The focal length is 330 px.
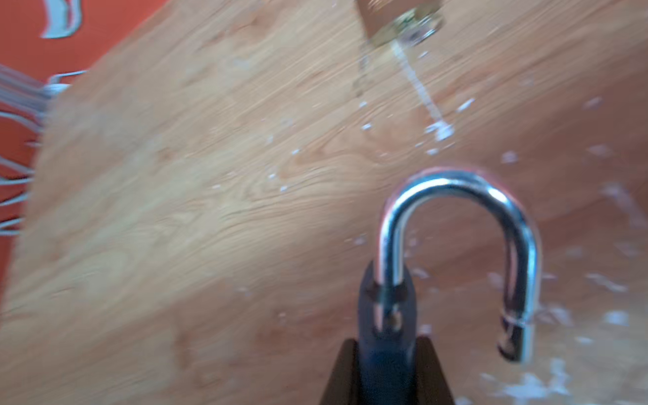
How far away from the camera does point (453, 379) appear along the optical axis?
0.548 ft

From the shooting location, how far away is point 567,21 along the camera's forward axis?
166mm

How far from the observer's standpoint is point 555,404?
0.140m

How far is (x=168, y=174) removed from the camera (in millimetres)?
367

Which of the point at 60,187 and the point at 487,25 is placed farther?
the point at 60,187

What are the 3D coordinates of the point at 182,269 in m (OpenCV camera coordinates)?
(-0.114, 0.050, 0.314)

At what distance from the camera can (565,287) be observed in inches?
5.69

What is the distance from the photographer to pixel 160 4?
51.2 cm

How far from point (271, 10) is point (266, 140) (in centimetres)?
14.4

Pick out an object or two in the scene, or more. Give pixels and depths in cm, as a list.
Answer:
- dark blue padlock (386,389): 7.5 cm

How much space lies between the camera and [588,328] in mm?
137

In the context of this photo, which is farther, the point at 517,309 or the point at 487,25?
the point at 487,25

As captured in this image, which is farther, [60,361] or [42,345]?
[42,345]

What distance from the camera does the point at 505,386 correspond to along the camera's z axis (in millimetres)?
153

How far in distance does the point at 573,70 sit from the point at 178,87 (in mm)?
390

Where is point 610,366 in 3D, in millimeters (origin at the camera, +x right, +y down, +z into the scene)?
(123, 66, 130)

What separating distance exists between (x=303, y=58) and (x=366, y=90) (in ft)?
0.270

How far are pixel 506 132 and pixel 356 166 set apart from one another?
0.329 ft
